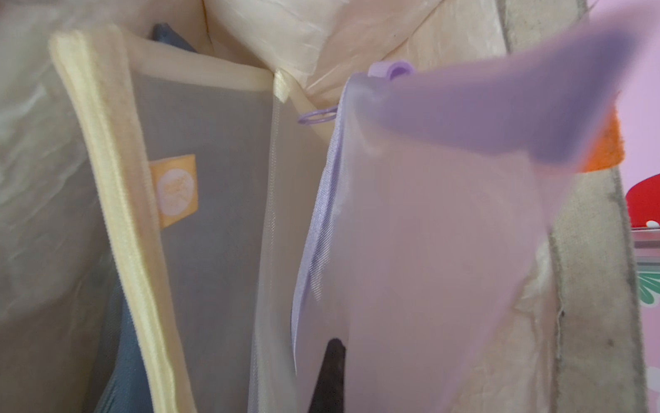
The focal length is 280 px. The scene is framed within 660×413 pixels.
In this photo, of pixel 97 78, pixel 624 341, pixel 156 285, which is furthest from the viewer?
pixel 624 341

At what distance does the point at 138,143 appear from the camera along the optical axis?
0.08 metres

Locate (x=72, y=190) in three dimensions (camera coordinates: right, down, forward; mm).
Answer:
(-95, -6, 109)

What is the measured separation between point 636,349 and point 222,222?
0.593ft

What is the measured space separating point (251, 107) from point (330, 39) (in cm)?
4.7

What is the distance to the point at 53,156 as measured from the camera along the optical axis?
94mm

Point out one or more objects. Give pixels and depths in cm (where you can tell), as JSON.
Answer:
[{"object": "translucent purple pencil pouch", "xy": [426, 234]}, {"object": "bag", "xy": [14, 170], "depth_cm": 8.7}, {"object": "yellow-edged pouch", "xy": [208, 213], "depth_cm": 11.3}]

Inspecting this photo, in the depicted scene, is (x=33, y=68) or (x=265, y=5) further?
(x=265, y=5)

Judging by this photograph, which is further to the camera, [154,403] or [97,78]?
[154,403]

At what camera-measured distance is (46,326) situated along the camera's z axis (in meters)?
0.13

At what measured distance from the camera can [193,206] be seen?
10.6 cm

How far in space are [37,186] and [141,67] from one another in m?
0.05

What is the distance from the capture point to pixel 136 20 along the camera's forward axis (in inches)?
3.66

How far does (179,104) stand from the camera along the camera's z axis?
9.8cm

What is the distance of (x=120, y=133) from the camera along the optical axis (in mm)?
79

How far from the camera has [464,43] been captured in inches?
5.25

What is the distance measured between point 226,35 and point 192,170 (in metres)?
0.07

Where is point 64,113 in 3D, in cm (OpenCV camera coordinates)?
(-8.1, -2.6, 8.9)
